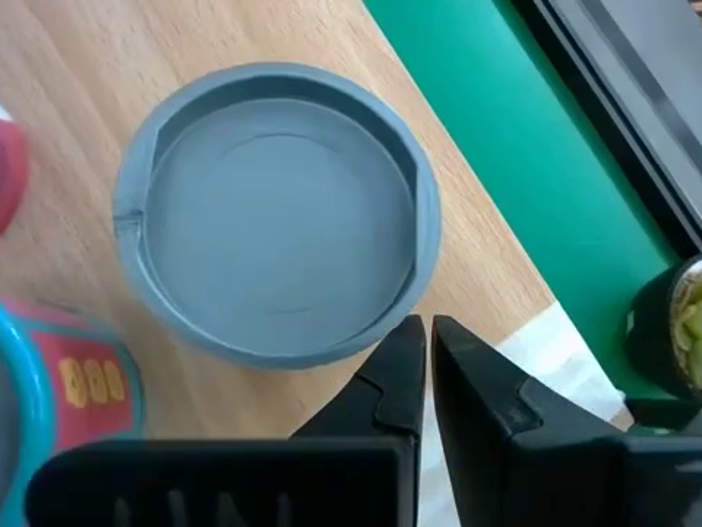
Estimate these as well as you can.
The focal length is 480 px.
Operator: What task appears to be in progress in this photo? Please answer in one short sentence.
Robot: The gripper appears to be approaching a shallow, round grey dish, possibly to grasp it.
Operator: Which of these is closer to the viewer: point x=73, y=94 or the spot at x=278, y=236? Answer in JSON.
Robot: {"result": "spot at x=278, y=236"}
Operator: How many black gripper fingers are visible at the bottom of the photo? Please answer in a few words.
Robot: Two gripper fingers
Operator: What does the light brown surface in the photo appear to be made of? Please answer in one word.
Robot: Wood
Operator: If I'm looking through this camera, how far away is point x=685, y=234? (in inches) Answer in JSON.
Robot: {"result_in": 13.1}
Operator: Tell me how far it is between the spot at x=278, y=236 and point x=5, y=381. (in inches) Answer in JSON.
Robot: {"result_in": 2.2}
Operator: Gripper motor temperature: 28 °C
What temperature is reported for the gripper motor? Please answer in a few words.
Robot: 28 °C
